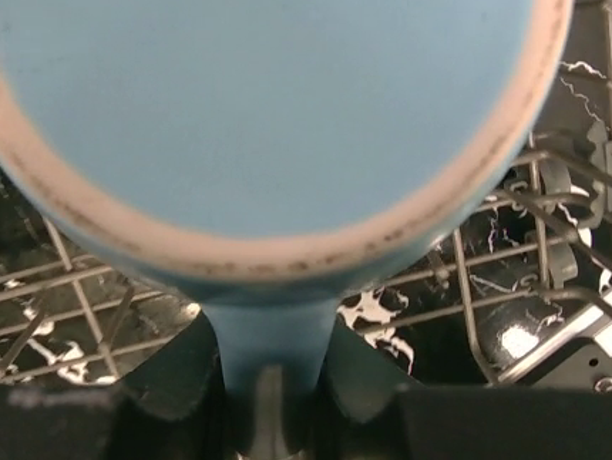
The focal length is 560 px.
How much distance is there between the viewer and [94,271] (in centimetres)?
30.9

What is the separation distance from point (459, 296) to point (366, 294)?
5.7 cm

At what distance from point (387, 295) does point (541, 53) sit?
0.282 m

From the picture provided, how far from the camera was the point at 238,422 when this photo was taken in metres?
0.092

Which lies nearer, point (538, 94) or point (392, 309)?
point (538, 94)

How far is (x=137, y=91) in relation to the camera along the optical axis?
5.7cm

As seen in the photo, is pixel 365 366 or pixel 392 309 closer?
pixel 365 366

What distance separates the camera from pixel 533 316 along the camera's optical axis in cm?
35.2

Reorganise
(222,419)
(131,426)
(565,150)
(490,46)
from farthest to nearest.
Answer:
(565,150), (222,419), (490,46), (131,426)

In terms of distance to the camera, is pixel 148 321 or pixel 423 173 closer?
pixel 423 173

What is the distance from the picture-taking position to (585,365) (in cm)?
35.5

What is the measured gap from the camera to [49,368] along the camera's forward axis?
338 mm

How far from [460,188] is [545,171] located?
0.799ft

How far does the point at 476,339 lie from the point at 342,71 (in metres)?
0.322

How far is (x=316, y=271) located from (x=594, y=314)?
1.136ft

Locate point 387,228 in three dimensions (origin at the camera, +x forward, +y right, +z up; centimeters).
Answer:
(6.1, 0.9, 0.0)

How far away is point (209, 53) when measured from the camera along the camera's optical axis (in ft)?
0.189

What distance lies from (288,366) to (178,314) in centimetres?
26.4

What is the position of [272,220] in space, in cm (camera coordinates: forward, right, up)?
(5.9, -0.4, 0.1)

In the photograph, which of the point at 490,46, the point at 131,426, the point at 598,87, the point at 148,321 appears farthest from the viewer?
the point at 148,321

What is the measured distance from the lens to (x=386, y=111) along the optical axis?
0.060 m

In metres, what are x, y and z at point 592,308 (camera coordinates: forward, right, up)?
(0.353, 0.177, -0.048)

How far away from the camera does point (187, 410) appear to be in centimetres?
6.5
